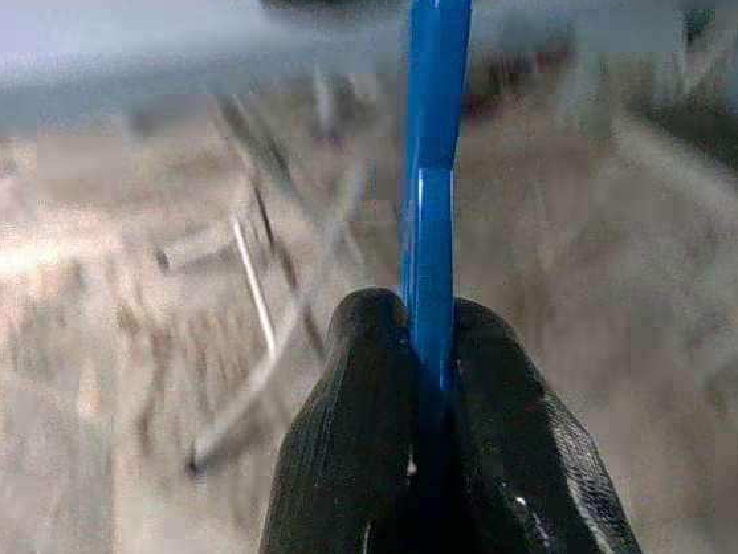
Find the distance between the surface at (x=425, y=32) and the surface at (x=122, y=392). (Unit: meters) Answer: 1.106 m
At what distance from the camera does the surface at (x=425, y=32) appear in meters? Answer: 0.082 m
Which one is more in the foreground, the surface at (x=92, y=476) or the surface at (x=45, y=49)? Answer: the surface at (x=45, y=49)
What's the z-distance of the surface at (x=122, y=392) from the camera in meters? Answer: 1.041 m
